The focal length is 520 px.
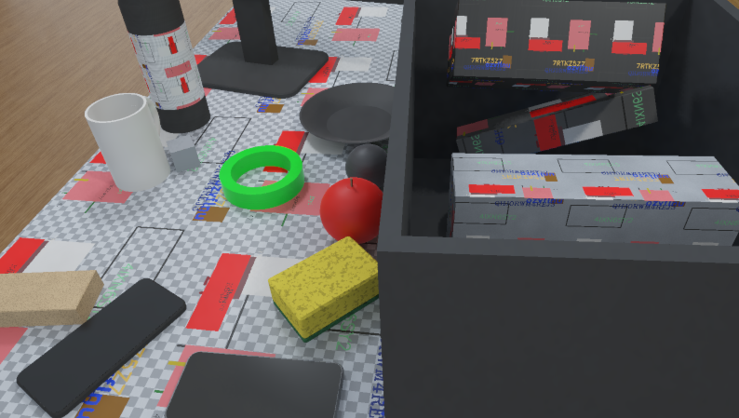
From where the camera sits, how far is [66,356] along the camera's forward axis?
1.546ft

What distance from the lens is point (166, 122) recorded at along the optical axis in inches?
30.04

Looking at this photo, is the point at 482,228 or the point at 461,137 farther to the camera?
the point at 461,137

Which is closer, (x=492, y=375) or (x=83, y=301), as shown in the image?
(x=492, y=375)

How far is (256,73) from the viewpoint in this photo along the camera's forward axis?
892mm

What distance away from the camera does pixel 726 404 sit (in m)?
0.318

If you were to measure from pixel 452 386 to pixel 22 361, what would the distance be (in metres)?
0.402

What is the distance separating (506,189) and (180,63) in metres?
0.526

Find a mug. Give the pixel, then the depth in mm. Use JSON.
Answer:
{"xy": [129, 140], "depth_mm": 623}

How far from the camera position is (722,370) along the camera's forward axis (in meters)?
0.297

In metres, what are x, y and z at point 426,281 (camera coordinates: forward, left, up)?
(0.271, -0.030, -0.038)

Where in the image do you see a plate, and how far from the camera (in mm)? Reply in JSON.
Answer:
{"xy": [350, 113], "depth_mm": 787}

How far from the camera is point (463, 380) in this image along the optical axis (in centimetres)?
32.7

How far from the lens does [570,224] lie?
14.81 inches

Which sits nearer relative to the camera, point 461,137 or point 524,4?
point 524,4

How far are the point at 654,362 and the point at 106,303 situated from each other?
0.488 m

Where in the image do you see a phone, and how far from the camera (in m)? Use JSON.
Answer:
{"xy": [100, 347], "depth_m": 0.477}

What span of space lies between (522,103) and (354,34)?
500 mm

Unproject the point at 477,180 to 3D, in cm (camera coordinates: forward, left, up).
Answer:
(38.6, -8.0, 2.1)

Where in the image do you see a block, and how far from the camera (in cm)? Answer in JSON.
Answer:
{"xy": [183, 154], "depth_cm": 68.4}

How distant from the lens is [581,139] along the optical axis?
54.5cm
